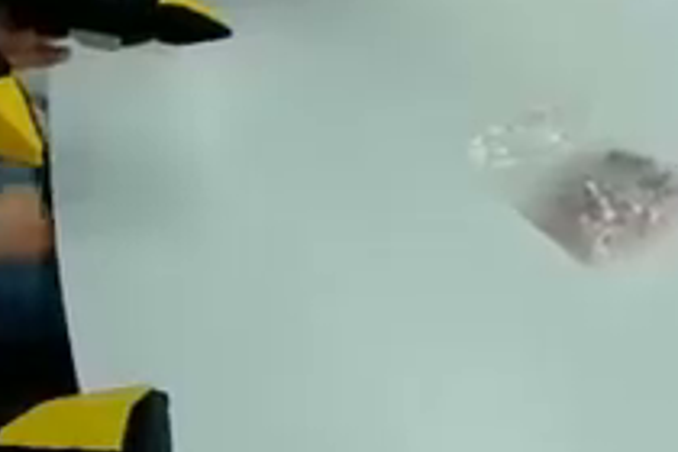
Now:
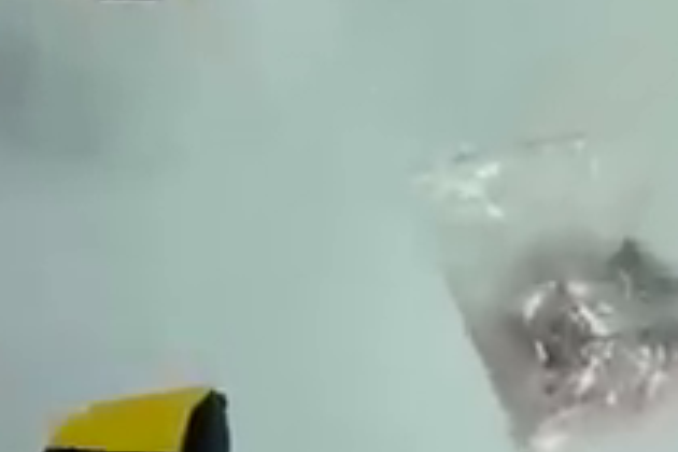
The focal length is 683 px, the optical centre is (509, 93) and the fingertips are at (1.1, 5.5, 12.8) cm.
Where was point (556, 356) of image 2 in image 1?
[590, 204]
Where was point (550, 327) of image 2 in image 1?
[580, 195]
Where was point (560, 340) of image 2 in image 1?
[589, 195]
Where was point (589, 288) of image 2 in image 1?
[596, 177]
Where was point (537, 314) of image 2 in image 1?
[569, 191]
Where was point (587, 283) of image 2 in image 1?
[594, 174]
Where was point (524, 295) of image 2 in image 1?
[555, 184]
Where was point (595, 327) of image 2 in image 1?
[606, 188]
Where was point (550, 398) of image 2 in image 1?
[594, 227]
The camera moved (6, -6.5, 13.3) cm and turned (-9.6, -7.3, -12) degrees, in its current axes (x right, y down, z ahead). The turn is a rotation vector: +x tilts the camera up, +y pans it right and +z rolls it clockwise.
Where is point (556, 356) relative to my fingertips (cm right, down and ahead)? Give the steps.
In image 1: (590, 204)
Lens distortion: significant, but it mostly cancels in the depth
Corrected for the turn = (590, 204) rotated by (9.6, 7.3, 12) degrees = (664, 114)
Parallax in y = 114 - 356 = -242 px
Pixels from centre = 114 - 93 = 21 px
Depth = (focal length * move down - pixels from centre * move ahead) / parallax = (683 * (-6.5) - 21 * 13.3) / (-242) = (-4439.5 - 279.3) / (-242) = -4718.8 / (-242) = 19.5 cm
Right of the camera: about 1.4 cm
Down from the camera: about 7.9 cm
Offset = (right, down, depth) - fingertips = (1.4, 7.9, 19.5) - (1.1, 5.5, 12.8) = (0.3, 2.4, 6.7) cm
Would closing now pinch that exact spot? no
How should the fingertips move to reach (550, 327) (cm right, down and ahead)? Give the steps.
In image 1: (580, 195)
Lens distortion: small
Corrected for the turn = (580, 195) rotated by (9.6, 7.3, 12) degrees = (657, 103)
Parallax in y = 103 - 327 = -224 px
Pixels from centre = 103 - 93 = 10 px
Depth = (focal length * move down - pixels from centre * move ahead) / parallax = (683 * (-6.5) - 10 * 13.3) / (-224) = (-4439.5 - 133) / (-224) = -4572.5 / (-224) = 20.4 cm
Right of the camera: about 1.3 cm
Down from the camera: about 7.3 cm
Offset = (right, down, depth) - fingertips = (1.3, 7.3, 20.4) - (1.1, 5.5, 12.8) = (0.2, 1.8, 7.6) cm
Would closing now pinch that exact spot? no
